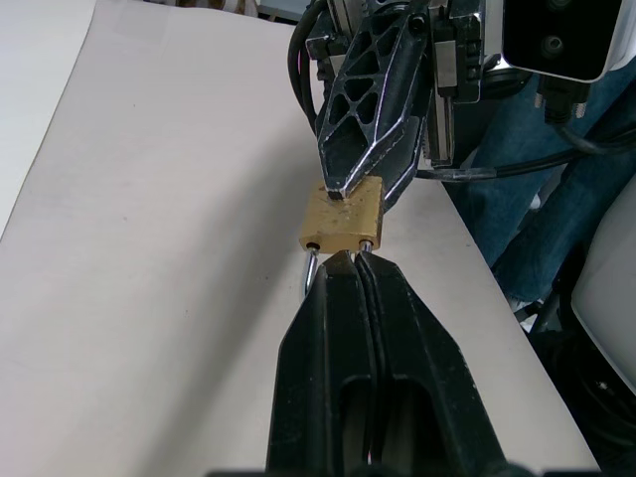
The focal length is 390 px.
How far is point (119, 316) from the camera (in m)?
0.26
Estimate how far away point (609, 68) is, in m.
0.14
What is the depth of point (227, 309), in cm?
28.1
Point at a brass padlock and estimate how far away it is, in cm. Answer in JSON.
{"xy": [342, 218], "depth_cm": 11.1}
